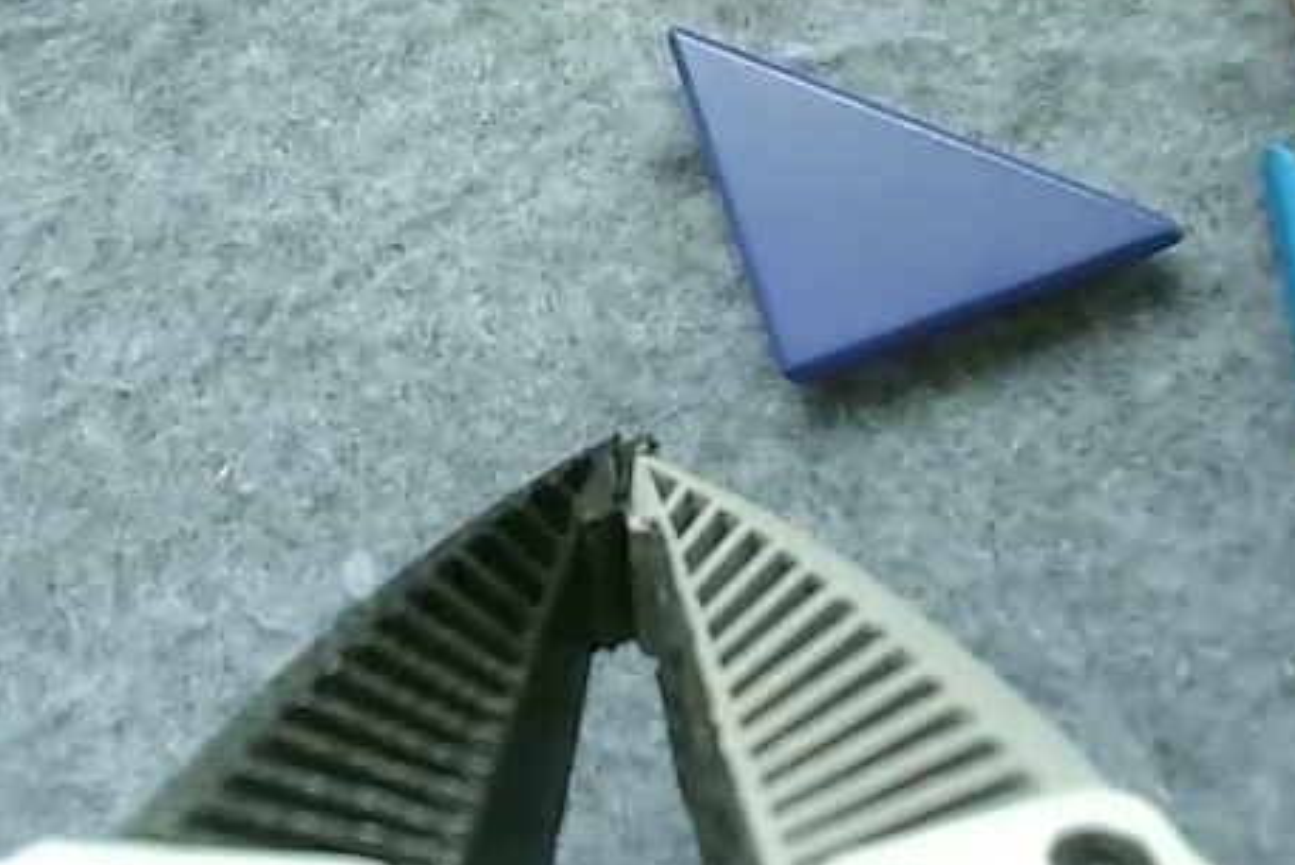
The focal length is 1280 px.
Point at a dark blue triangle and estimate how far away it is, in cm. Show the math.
Position in the image: (885, 231)
Opposite edges: (834, 371), (929, 125)
Apparent size = sqrt((929 - 834)**2 + (371 - 125)**2) = 264 px
Actual size ~ 3.0 cm
Depth = focal length * actual size / apparent size = 1280 * 3.0 / 264 = 14.5 cm
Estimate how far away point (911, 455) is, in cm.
14.9
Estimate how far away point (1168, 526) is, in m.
0.140
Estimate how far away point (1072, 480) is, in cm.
14.3
